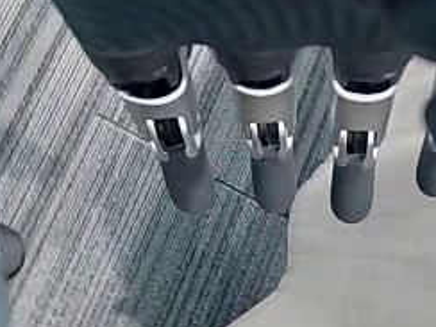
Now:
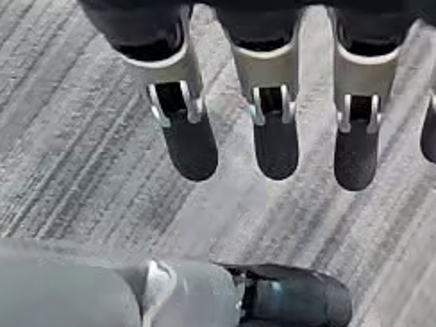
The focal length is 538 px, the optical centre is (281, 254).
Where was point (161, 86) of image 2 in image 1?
on the gripper
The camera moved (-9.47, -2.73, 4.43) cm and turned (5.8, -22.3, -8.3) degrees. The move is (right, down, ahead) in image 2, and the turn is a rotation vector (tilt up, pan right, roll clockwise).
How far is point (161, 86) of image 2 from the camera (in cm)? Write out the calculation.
Match in image 1: it moves with the camera, so can't triangulate
Depth by eye ~ 13.3 cm
